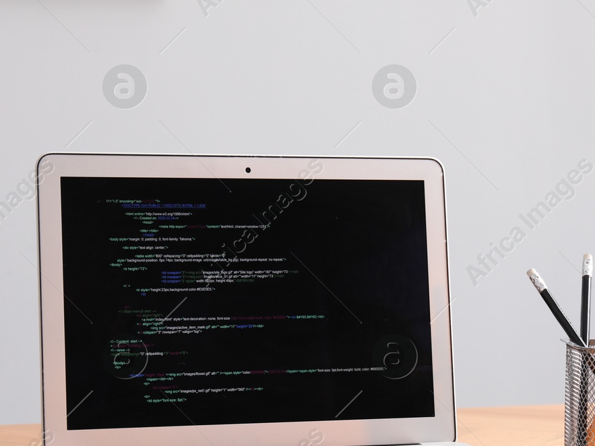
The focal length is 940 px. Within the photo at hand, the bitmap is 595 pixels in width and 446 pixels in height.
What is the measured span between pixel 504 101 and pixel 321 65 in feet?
1.29

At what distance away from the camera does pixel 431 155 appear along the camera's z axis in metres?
1.89

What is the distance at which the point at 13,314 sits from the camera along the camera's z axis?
1.72m

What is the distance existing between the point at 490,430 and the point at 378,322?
249 millimetres

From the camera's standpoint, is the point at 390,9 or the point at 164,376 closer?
the point at 164,376

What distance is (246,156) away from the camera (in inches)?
32.7

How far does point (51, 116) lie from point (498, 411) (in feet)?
3.30

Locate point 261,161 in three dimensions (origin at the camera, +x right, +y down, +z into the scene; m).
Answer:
(-0.03, -0.05, 0.84)

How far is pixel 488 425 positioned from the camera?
1034mm

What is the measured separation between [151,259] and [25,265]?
3.31 feet

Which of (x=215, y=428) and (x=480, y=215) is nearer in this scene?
(x=215, y=428)

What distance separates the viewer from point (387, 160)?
865 millimetres

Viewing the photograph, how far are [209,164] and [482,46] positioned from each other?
124 cm

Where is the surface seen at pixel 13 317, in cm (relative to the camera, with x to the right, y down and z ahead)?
(-52, 18, 172)

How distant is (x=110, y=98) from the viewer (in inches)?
68.9

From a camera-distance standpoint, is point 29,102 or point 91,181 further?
point 29,102

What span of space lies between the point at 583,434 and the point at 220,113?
1176 millimetres

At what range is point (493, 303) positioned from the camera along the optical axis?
196 cm

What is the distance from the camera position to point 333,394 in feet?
2.65

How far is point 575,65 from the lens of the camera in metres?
2.00

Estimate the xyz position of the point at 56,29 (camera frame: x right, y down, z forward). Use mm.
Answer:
(-444, -357, 1720)
